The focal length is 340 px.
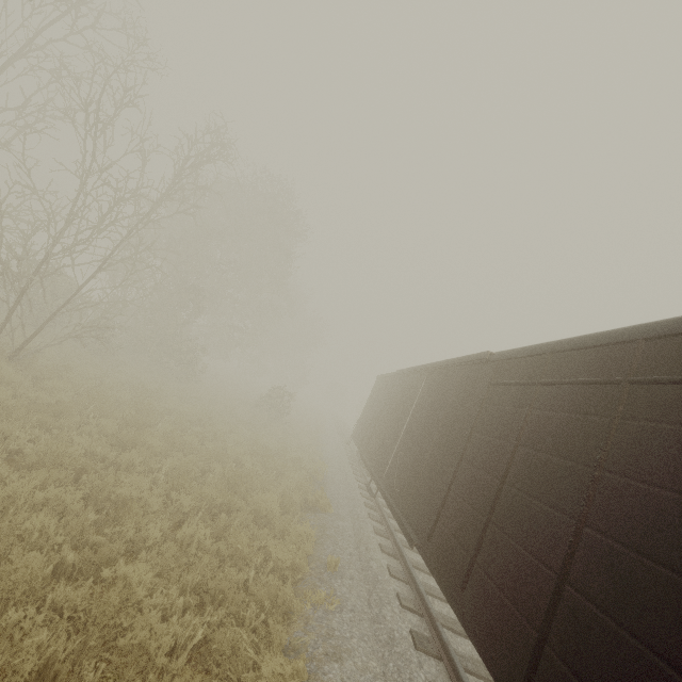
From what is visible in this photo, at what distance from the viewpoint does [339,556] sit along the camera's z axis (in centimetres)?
660

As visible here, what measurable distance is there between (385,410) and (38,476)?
10283 mm

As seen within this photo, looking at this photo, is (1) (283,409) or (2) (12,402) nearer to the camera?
(2) (12,402)

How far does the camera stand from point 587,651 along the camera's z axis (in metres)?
2.54

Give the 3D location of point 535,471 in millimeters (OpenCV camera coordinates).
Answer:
(2233, 1499, 3916)

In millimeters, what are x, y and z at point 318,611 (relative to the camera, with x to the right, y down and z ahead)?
(-355, 4181, 5277)

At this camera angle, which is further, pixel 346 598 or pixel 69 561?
pixel 346 598

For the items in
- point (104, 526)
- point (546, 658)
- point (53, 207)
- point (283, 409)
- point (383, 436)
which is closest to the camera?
point (546, 658)

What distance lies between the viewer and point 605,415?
11.0 ft

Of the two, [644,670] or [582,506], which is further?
[582,506]

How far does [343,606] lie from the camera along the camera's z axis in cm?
556

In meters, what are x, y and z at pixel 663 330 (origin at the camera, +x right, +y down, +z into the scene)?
(2.92, -0.09, 3.09)

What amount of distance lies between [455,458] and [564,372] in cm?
249

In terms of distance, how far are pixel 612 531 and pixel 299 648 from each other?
413 cm

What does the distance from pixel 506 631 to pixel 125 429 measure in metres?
8.68

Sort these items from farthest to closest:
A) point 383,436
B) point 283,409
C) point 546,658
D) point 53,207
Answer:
1. point 53,207
2. point 283,409
3. point 383,436
4. point 546,658

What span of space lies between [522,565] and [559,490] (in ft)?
2.81

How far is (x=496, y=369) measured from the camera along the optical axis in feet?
19.4

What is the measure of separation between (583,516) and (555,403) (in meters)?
1.40

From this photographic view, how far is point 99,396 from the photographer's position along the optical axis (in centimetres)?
998

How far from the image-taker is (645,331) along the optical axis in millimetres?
3277

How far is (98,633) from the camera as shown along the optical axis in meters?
3.28

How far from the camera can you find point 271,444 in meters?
15.1
